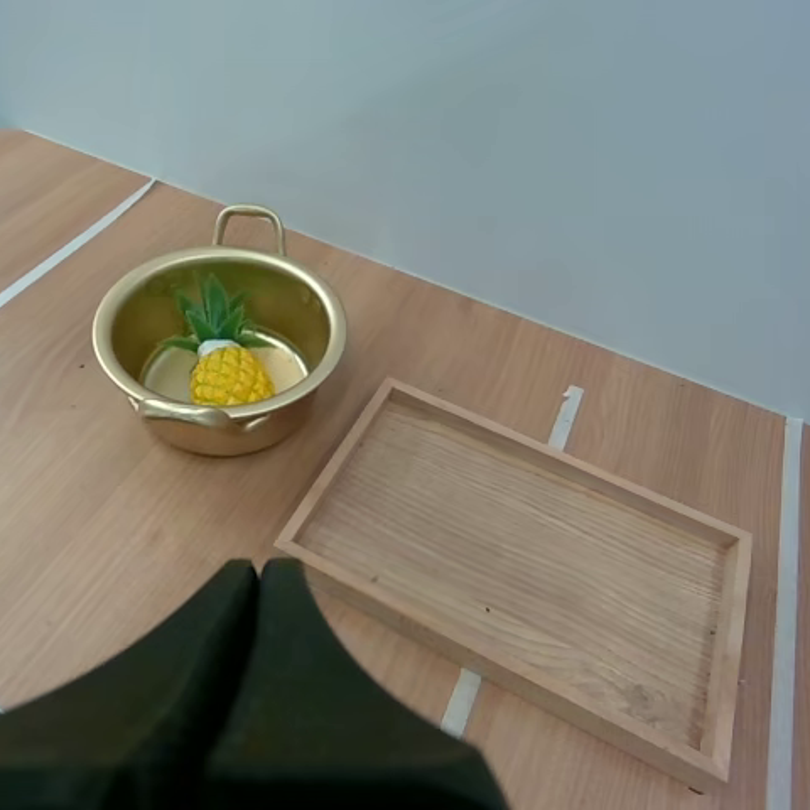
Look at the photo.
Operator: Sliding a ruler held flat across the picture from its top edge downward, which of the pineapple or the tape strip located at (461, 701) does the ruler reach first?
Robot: The pineapple.
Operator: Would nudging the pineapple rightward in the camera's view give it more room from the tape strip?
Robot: No.
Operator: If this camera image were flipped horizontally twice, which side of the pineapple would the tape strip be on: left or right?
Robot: Right.
